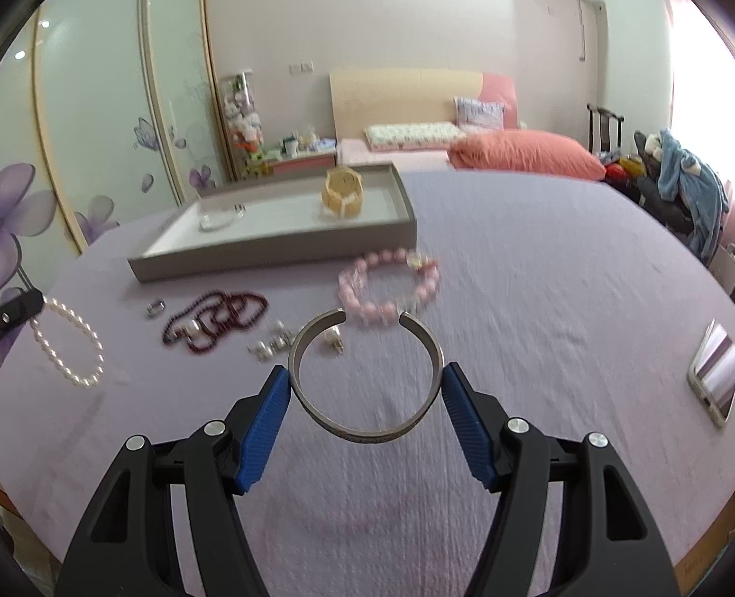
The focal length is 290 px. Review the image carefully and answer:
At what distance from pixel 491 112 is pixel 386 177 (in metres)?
2.034

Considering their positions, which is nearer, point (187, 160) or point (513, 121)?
point (187, 160)

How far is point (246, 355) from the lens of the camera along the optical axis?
0.622 ft

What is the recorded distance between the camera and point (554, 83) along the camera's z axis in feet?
5.471

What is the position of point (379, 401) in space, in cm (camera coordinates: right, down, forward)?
(0.7, 5.8, 15.9)

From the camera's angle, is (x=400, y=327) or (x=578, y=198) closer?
(x=400, y=327)

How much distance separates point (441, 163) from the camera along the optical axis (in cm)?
144.5

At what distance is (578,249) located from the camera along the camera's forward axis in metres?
0.259

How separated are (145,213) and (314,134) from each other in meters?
1.400

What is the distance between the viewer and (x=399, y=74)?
5.463 feet

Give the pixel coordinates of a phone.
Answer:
(716,371)

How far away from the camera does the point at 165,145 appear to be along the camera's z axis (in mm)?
1124

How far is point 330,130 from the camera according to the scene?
1968mm

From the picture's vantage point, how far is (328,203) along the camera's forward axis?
329 millimetres

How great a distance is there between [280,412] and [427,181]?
406mm

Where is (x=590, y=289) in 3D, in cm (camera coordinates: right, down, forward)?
(20.3, -0.8, 21.1)

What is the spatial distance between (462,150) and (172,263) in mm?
1413

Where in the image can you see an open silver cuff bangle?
(365, 437)

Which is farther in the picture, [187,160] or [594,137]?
[594,137]
